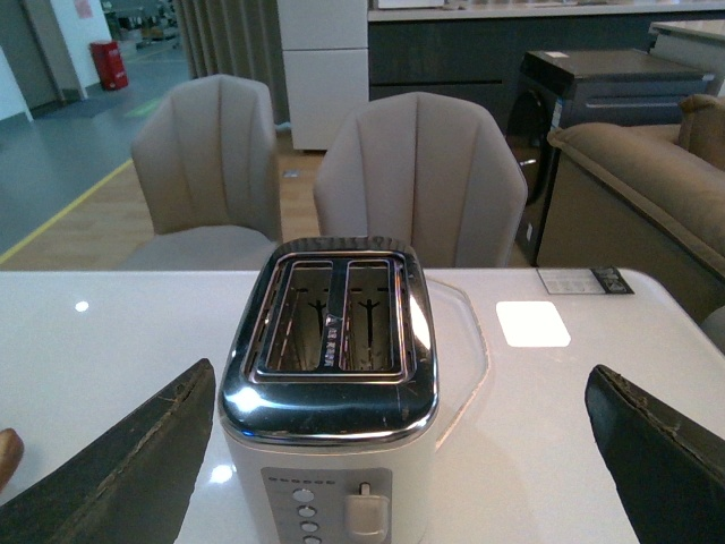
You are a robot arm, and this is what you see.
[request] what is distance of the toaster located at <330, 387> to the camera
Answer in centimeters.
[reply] I'd say 29.4 cm.
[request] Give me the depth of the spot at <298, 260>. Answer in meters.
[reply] I'd estimate 0.430 m.
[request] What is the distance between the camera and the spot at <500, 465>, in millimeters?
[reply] Maybe 460 mm.
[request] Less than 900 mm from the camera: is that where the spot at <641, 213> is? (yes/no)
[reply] No.
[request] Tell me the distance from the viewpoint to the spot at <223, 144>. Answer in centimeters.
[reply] Its depth is about 133.9 cm.
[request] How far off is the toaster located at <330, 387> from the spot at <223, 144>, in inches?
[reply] Estimated: 47.6 in.
